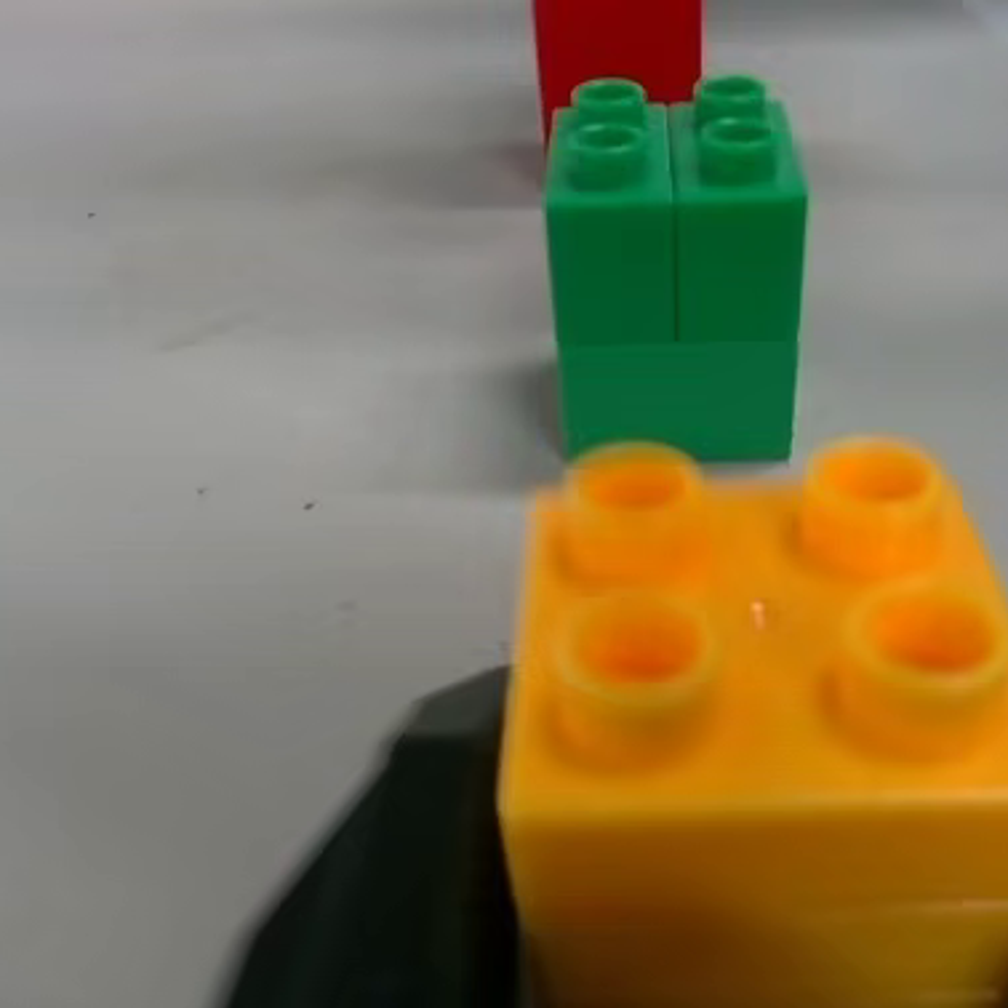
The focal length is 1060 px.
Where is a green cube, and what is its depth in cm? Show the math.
Position in the image: (612, 174)
Endpoints: (545, 213), (673, 213)
Span in pixels = 673 - 545 = 128 px
Physical span ≈ 1.5 cm
Depth = focal length × physical span / span in pixels = 1060 × 1.5 / 128 = 12.4 cm
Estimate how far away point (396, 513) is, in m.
0.136
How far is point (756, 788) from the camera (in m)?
0.059
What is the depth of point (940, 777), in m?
0.060
